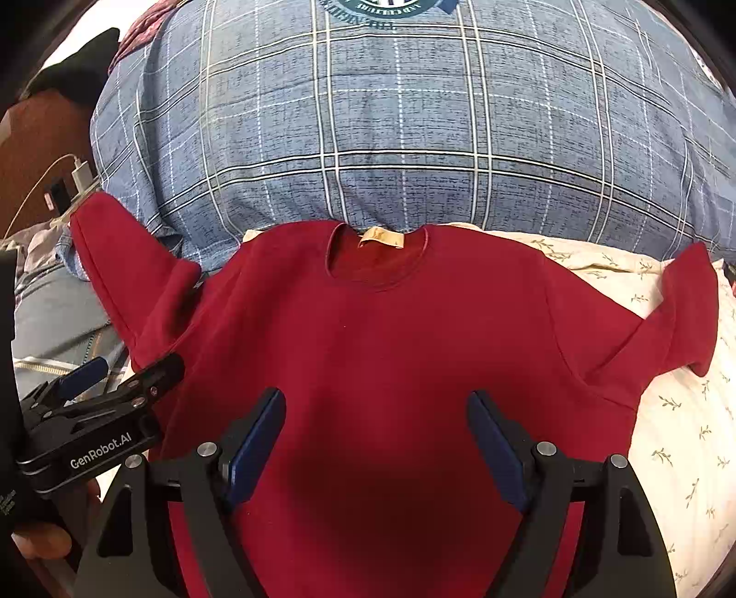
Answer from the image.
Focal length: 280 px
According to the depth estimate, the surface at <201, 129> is 229 mm from the camera.
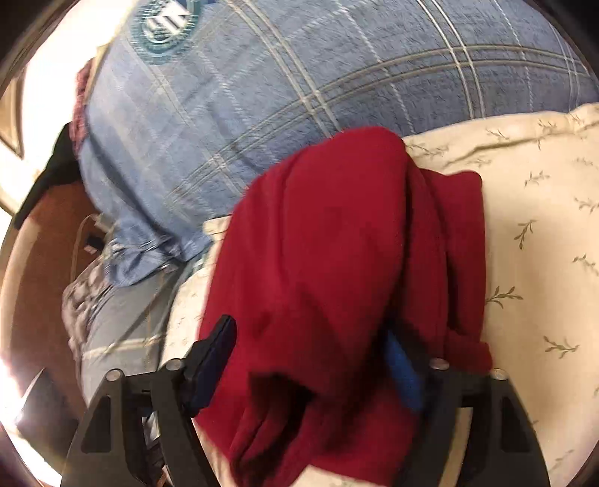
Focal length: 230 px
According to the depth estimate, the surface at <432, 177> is 130 mm from the camera.
